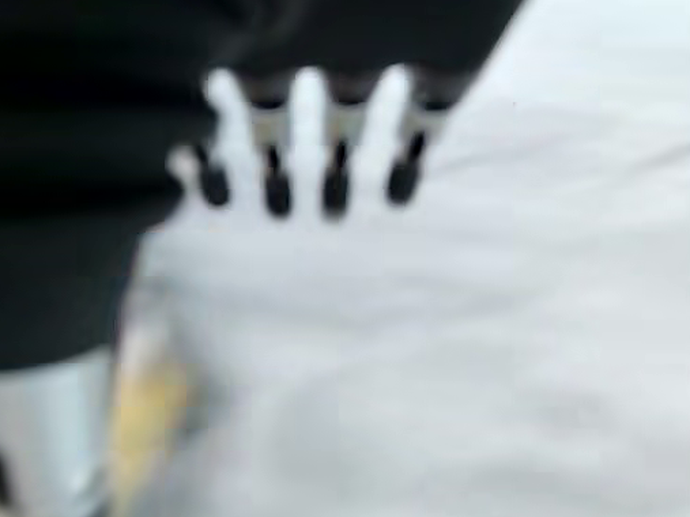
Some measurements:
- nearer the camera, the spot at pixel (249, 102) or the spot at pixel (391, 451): the spot at pixel (249, 102)
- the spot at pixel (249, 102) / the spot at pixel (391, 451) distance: 55.3 cm
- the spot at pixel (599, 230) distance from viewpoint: 74.7 cm
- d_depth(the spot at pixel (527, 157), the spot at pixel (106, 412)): 72.6 cm
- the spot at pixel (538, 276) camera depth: 71.1 cm
